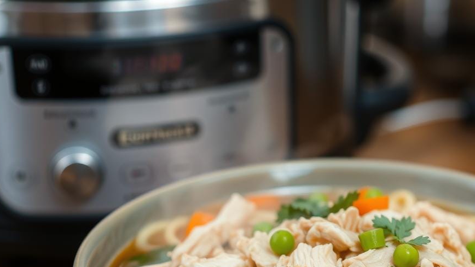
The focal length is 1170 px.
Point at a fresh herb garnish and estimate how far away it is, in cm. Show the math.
Position in the image: (313, 207)
Endpoints: (276, 214), (358, 197)
Span in the image = √((358 − 276)² + (214 − 197)²) = 84 px
Actual span ≈ 2.9 cm
Distance from the camera = focal length × actual span ÷ span in the image = 1170 × 2.9 ÷ 84 = 40.4 cm
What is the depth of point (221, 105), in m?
0.491
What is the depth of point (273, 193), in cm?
43.4
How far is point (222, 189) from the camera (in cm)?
42.2
